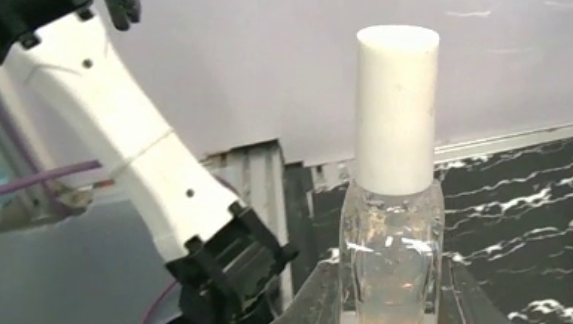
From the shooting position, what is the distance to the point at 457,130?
884 millimetres

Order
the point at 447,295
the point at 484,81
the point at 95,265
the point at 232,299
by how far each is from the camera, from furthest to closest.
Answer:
1. the point at 484,81
2. the point at 95,265
3. the point at 232,299
4. the point at 447,295

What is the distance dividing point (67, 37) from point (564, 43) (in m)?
0.604

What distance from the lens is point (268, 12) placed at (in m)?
0.777

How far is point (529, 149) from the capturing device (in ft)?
2.514

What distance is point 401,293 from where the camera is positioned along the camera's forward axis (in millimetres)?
126

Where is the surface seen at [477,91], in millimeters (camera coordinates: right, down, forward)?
(257, -96, 847)

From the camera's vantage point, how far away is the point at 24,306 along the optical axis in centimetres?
73.5

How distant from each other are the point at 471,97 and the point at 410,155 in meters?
0.772

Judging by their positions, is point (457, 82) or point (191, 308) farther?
point (457, 82)

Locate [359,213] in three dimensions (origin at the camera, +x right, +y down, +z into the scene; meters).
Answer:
(0.015, 0.010, 0.126)

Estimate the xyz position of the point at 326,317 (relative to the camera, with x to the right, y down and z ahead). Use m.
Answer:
(0.007, 0.026, 0.109)

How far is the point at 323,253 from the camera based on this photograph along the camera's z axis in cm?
70.4

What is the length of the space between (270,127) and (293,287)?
0.890 feet

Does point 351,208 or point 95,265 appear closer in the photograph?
point 351,208

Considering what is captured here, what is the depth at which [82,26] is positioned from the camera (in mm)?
507

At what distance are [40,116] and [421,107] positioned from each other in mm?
770

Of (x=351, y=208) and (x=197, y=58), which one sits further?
(x=197, y=58)

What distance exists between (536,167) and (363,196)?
2.207 feet

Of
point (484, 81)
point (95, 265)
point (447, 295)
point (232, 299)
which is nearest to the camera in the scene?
point (447, 295)

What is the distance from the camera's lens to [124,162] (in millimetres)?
509

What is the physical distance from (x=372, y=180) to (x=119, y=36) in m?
0.714

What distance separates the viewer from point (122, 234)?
0.798 metres
